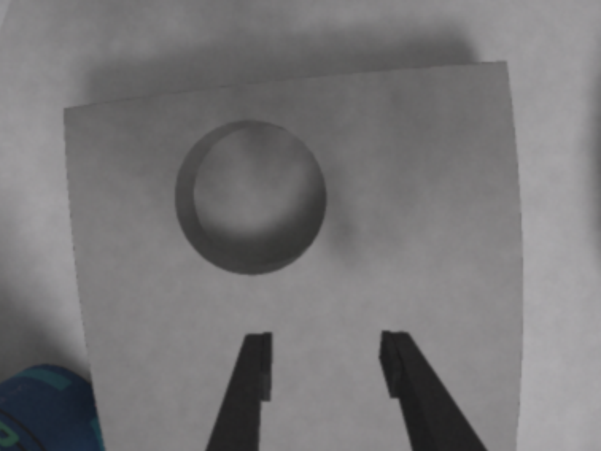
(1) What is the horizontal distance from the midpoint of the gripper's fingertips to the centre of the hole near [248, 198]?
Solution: Approx. 1.5 inches
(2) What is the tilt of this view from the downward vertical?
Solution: Approx. 9 degrees
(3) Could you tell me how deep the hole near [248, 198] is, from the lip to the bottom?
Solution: Approx. 0.7 inches
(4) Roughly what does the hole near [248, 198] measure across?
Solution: Approx. 1.7 inches
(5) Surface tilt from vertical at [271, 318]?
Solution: Approx. 90 degrees
